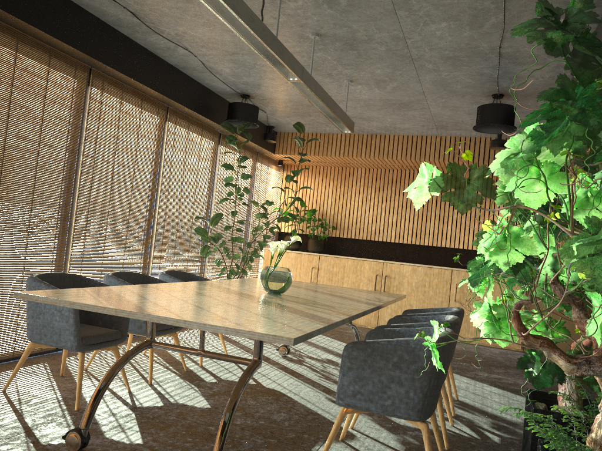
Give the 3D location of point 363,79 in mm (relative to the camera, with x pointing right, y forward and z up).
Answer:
(762, 6405, 1795)

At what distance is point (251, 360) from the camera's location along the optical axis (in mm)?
3393

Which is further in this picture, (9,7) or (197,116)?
(197,116)

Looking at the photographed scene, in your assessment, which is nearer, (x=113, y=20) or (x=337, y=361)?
(x=113, y=20)

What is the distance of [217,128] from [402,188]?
3956 mm

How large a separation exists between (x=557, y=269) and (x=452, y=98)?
18.7 ft

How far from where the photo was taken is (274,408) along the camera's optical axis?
14.4ft

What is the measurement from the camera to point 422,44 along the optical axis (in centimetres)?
518

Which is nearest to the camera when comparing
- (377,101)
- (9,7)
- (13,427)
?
(13,427)

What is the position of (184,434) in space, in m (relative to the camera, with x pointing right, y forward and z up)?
(-0.81, 3.62, -1.45)

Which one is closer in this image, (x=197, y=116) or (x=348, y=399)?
(x=348, y=399)

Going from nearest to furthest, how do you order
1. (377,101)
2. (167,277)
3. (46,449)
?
(46,449), (167,277), (377,101)

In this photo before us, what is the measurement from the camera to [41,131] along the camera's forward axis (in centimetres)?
507

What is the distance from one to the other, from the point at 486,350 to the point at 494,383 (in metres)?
2.48

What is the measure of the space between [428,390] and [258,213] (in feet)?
19.6

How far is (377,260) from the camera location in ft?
31.6

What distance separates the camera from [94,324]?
453cm

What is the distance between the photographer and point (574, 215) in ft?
3.33

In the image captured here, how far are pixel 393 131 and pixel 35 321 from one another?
6539 millimetres

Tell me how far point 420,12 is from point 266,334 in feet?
10.8

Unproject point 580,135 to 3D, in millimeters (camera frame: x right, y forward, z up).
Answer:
(451, 842, 145)

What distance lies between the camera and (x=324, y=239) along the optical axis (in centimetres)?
1084

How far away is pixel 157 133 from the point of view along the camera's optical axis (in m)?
6.83
